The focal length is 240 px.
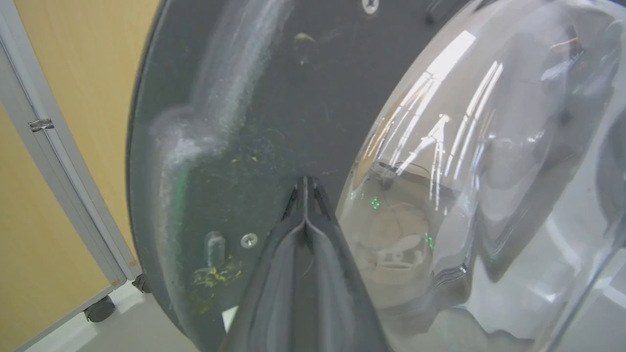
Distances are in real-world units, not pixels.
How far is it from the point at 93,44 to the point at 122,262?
1.821ft

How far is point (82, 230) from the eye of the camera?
0.524 meters

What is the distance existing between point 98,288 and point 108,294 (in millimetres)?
47

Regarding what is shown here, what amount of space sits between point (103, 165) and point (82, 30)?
0.261 metres

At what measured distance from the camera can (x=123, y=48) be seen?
0.406 m

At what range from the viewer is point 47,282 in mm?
502

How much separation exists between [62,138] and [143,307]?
0.533 metres

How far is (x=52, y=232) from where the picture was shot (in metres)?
0.476

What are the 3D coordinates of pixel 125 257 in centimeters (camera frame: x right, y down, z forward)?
(-50.8, 24.1, 64.2)

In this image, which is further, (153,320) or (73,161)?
(153,320)

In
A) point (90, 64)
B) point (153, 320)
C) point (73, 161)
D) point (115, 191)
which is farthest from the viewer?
point (153, 320)

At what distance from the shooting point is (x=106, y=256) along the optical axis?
59.6cm

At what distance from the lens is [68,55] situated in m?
0.369

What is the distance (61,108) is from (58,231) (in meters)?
0.275

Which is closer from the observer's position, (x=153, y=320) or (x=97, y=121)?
(x=97, y=121)

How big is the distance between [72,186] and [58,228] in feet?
0.339

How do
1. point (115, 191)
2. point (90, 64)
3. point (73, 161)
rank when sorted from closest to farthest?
point (90, 64)
point (73, 161)
point (115, 191)

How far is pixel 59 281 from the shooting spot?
525 mm

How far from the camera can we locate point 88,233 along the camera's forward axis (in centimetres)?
53.6

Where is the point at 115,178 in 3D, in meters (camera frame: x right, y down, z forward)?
(-0.427, 0.017, 0.513)

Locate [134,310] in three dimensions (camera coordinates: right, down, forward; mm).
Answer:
(-511, 409, 672)

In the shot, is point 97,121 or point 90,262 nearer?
point 97,121

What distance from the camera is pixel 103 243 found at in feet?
1.890
